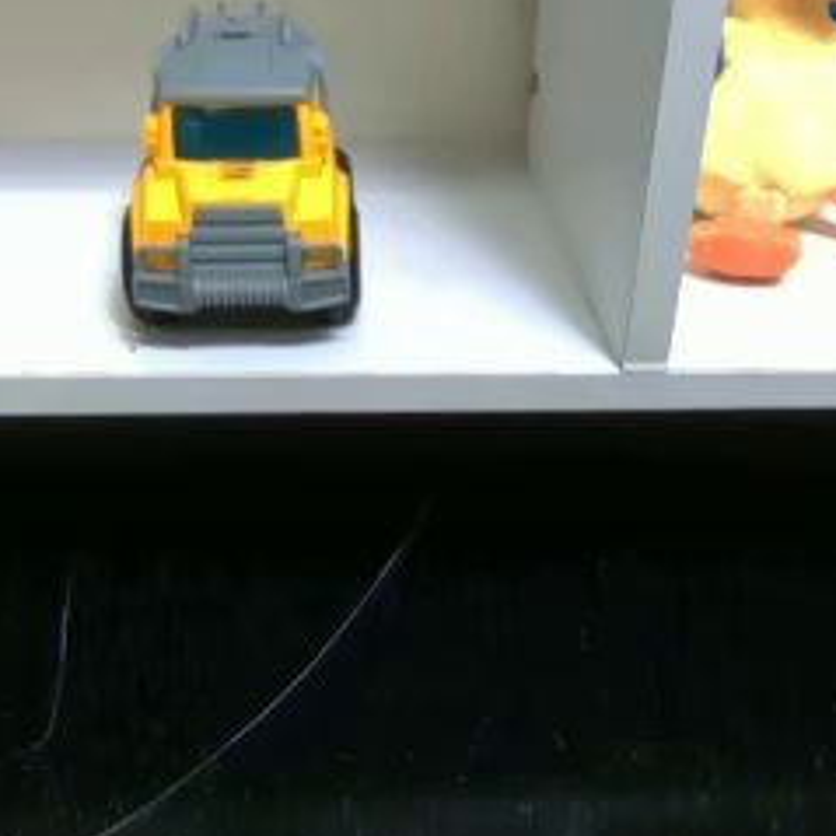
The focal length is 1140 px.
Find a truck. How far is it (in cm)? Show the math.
Position in the image: (236, 173)
Opposite edges: (141, 166), (348, 166)
Apparent span = 348 - 141 = 207 px
Actual span ≈ 5.2 cm
Distance = focal length × actual span / apparent span = 1140 × 5.2 / 207 = 28.6 cm
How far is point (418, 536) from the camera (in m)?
0.400
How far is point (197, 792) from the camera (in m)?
0.301
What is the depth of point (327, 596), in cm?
37.2
